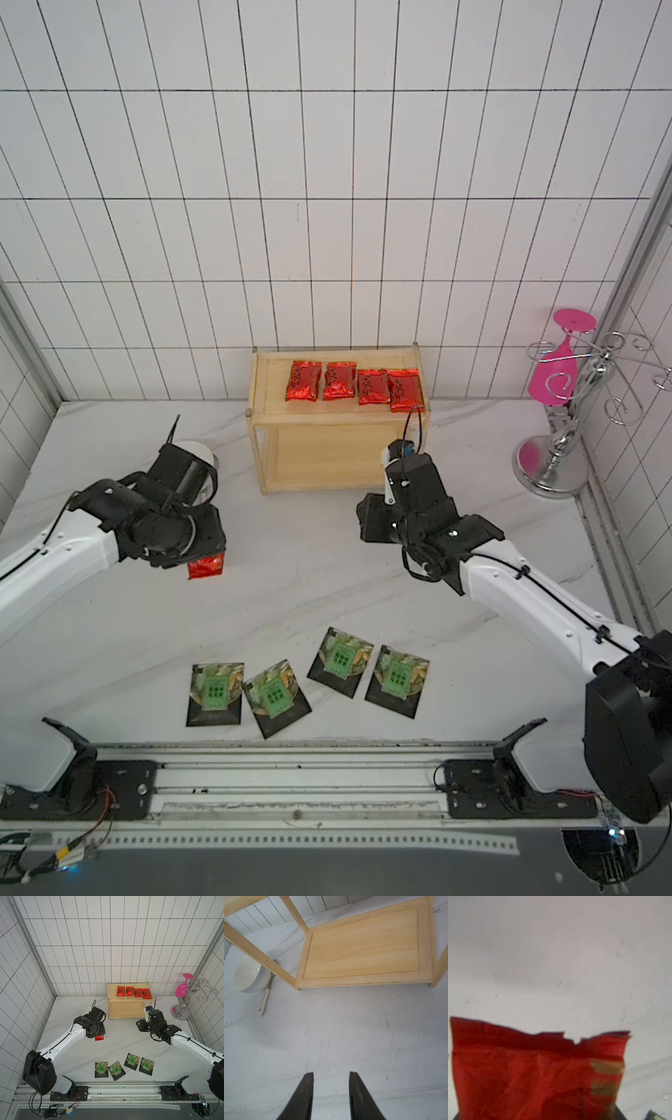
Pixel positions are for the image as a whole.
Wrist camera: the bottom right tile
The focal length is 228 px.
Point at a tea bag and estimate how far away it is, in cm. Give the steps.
Location: (537, 1092)
Opposite edges: (456, 1099), (613, 1112)
Span in pixels = √((613 - 456)² + (1112 - 1099)²) = 158 px
Actual span ≈ 4.7 cm
Distance = focal length × actual span / span in pixels = 228 × 4.7 / 158 = 6.8 cm
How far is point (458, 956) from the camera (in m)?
0.213
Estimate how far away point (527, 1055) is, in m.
0.065
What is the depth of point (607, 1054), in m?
0.068
